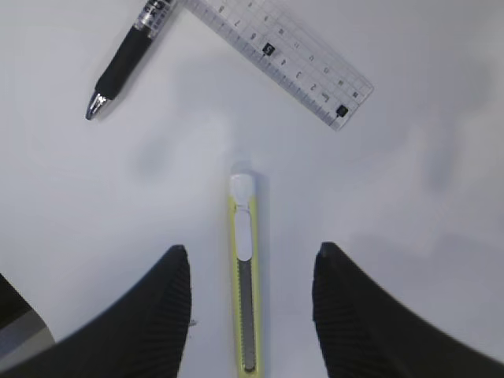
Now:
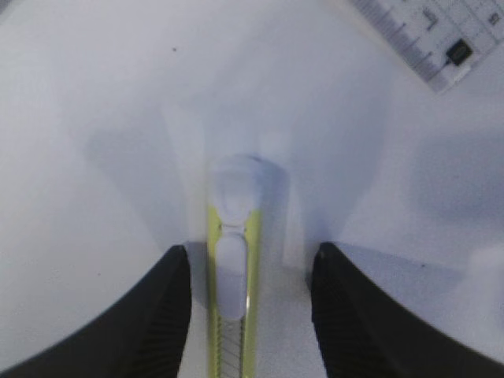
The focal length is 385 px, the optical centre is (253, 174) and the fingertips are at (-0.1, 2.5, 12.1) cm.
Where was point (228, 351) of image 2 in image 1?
[244, 283]
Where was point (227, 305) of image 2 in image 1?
[242, 251]
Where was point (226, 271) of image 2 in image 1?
[240, 231]
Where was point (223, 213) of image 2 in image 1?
[236, 199]
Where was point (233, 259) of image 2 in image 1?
[243, 224]
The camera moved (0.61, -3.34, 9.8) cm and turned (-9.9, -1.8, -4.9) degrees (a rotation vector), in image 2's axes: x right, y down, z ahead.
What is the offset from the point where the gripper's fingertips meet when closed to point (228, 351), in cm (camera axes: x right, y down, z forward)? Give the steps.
Match in image 1: (244, 283)
Lens distortion: small
With the camera's turn undone = (244, 283) rotated by (9.9, 1.8, 4.9) degrees = (250, 213)
Shift in y = 213 − 351 = -138 px
Pixels from centre = 213 − 174 = 39 px
Depth = (focal length × move down − pixels from centre × move ahead) ÷ shift = (385 × (-3.34) − 39 × 9.8) ÷ (-138) = (-1285.9 − 382.2) ÷ (-138) = -1668.1 ÷ (-138) = 12.1 cm
Right of the camera = (x − centre x) × depth ÷ focal length = (228 − 253) × 12.1 ÷ 385 = -0.8 cm
Down from the camera = (y − centre y) × depth ÷ focal length = (351 − 174) × 12.1 ÷ 385 = 5.6 cm
From the fingertips = (right, down, depth) − fingertips = (-0.8, 5.6, 12.1) − (-0.1, 2.5, 12.1) = (-0.7, 3.1, 0.0) cm
Between the fingers? no
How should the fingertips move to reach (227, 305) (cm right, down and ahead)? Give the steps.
Match in image 1: (242, 251)
Lens distortion: small
With the camera's turn undone = (242, 251) rotated by (9.9, 1.8, 4.9) degrees = (251, 183)
Shift in y = 183 − 305 = -122 px
Pixels from centre = 183 − 174 = 9 px
Depth = (focal length × move down − pixels from centre × move ahead) ÷ shift = (385 × (-3.34) − 9 × 9.8) ÷ (-122) = (-1285.9 − 88.2) ÷ (-122) = -1374.1 ÷ (-122) = 11.3 cm
Right of the camera = (x − centre x) × depth ÷ focal length = (227 − 253) × 11.3 ÷ 385 = -0.8 cm
Down from the camera = (y − centre y) × depth ÷ focal length = (305 − 174) × 11.3 ÷ 385 = 3.8 cm
From the fingertips = (right, down, depth) − fingertips = (-0.8, 3.8, 11.3) − (-0.1, 2.5, 12.1) = (-0.7, 1.3, -0.8) cm
Between the fingers? yes
